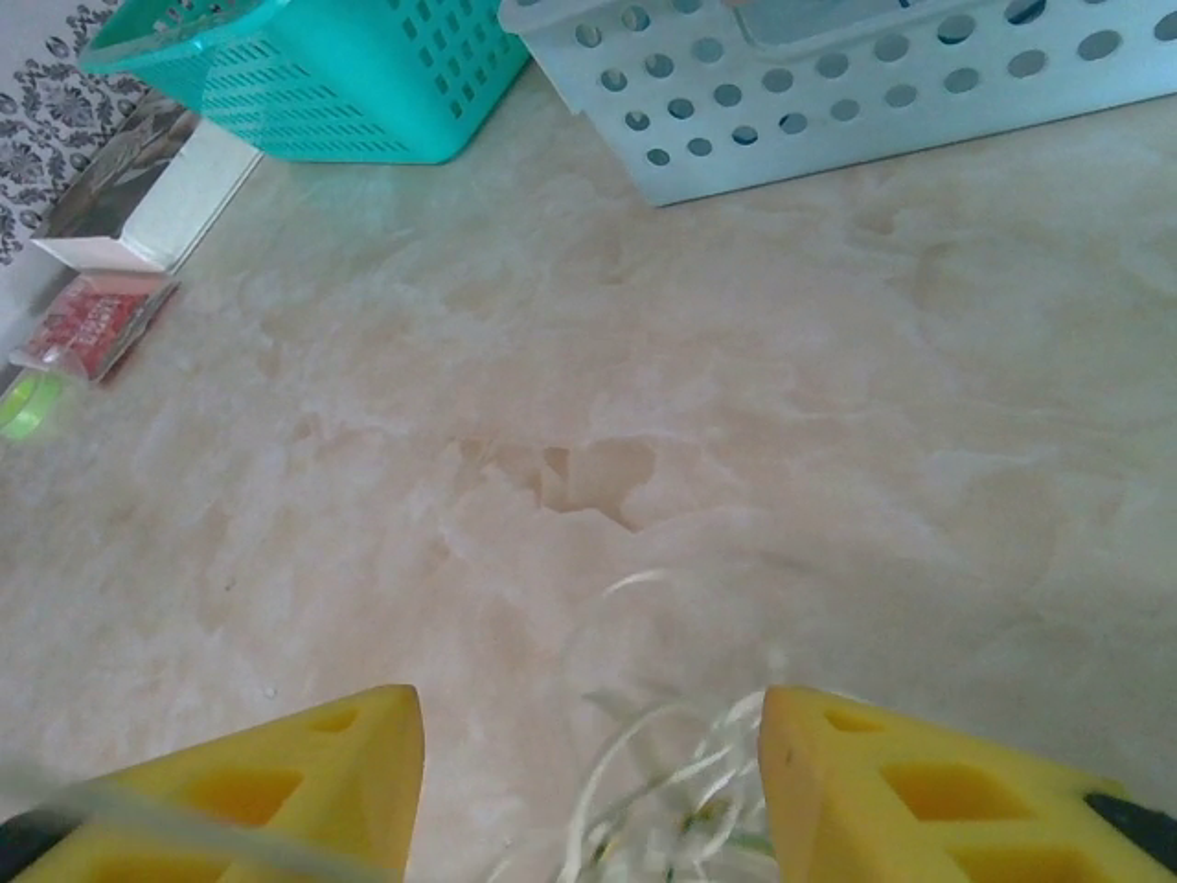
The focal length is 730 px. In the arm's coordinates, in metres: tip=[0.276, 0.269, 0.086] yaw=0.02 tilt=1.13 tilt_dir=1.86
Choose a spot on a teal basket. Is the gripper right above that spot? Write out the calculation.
Teal basket: at (320, 81)
Where the gripper would land: (772, 806)
Error right in the image ≈ -0.129 m
Error up in the image ≈ 0.276 m
Image right, in the arm's axes = (cos(yaw), sin(yaw)) = (cos(0.02), sin(0.02)) = (1.000, 0.020)
Image up, in the arm's axes = (-sin(yaw), cos(yaw)) = (-0.020, 1.000)
Move = error right × image right + error up × image up = -0.129 × (1.000, 0.020) + 0.276 × (-0.020, 1.000) = (-0.135, 0.273) m
New position = tip + move = (0.276, 0.269) + (-0.135, 0.273) = (0.141, 0.542) m
Distance to move = √((-0.135)² + 0.273²) = 0.305 m
Lined up (within 0.02 m)? 0.305 ≥ 0.02, so no
